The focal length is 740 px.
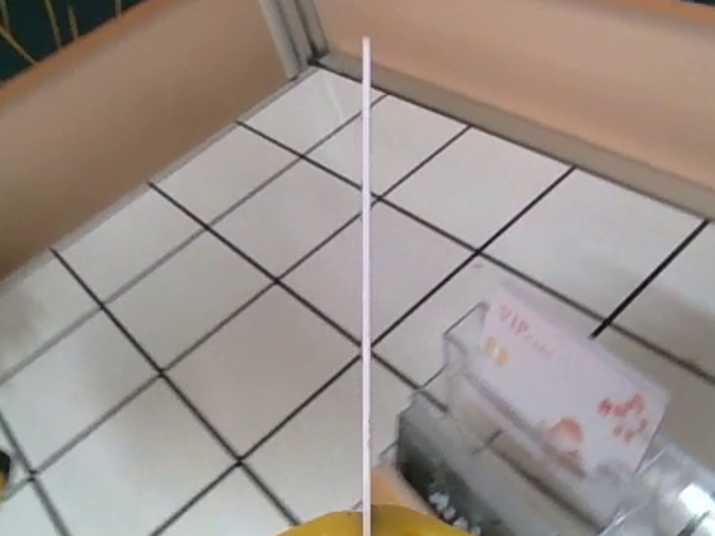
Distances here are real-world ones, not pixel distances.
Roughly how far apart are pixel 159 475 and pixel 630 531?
0.266 metres

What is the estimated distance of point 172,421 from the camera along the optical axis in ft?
1.483

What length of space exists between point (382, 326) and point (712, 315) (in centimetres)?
18.8

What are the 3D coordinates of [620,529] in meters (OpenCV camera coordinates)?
(0.099, 0.098, 0.274)

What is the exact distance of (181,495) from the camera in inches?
16.21

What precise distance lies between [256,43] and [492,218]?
0.367 meters

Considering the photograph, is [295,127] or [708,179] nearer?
[708,179]

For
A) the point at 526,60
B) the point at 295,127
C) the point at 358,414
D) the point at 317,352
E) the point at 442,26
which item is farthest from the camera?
the point at 295,127

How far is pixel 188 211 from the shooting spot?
604 millimetres

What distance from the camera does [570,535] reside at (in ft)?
0.886

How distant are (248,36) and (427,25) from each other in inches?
8.30

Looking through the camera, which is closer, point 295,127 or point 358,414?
point 358,414

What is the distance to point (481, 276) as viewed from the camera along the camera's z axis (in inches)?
18.33

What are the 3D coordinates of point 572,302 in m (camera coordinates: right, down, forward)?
(0.126, 0.020, 0.432)

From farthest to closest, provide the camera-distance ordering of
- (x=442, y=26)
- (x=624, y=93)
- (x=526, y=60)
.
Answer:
(x=442, y=26), (x=526, y=60), (x=624, y=93)

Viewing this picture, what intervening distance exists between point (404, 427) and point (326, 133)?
1.175ft

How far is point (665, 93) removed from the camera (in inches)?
18.27

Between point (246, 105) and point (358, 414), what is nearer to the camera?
point (358, 414)

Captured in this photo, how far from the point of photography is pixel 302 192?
22.80 inches

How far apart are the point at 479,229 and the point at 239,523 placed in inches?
9.51

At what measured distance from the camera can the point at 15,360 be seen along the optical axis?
1.751 feet

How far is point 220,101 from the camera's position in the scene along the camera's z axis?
0.743 m

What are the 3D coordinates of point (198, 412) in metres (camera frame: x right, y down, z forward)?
(-0.099, 0.090, 0.455)
